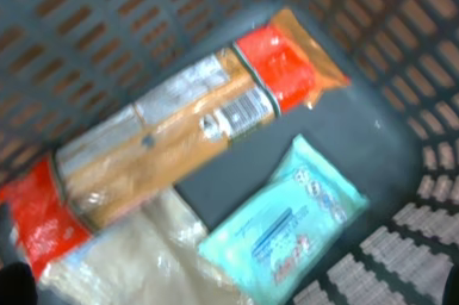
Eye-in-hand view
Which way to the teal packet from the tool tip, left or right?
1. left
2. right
2
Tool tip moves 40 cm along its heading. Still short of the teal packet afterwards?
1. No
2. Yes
1
